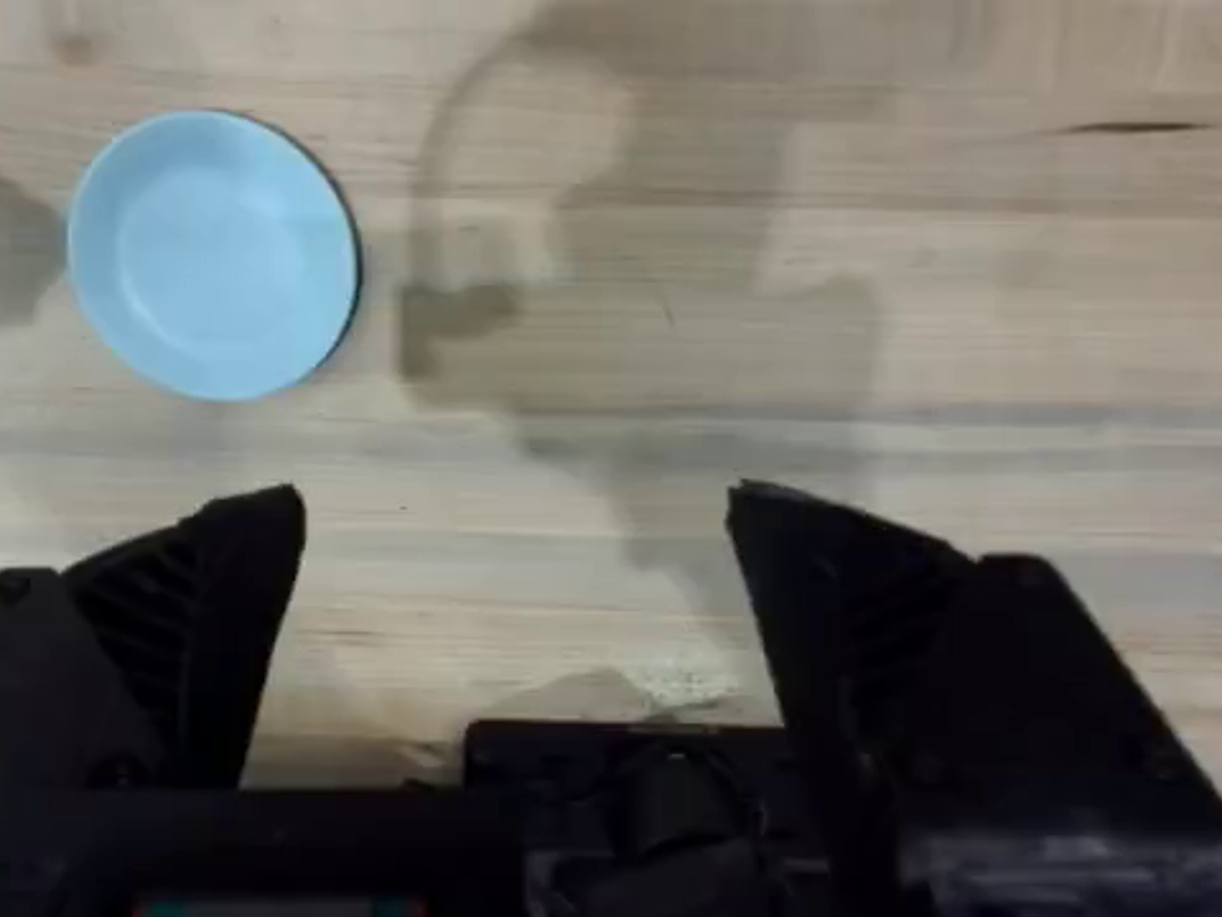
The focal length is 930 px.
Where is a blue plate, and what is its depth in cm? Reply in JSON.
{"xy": [215, 255], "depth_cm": 37.4}
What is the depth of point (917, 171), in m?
0.36
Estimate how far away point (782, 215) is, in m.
0.37
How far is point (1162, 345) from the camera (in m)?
0.38
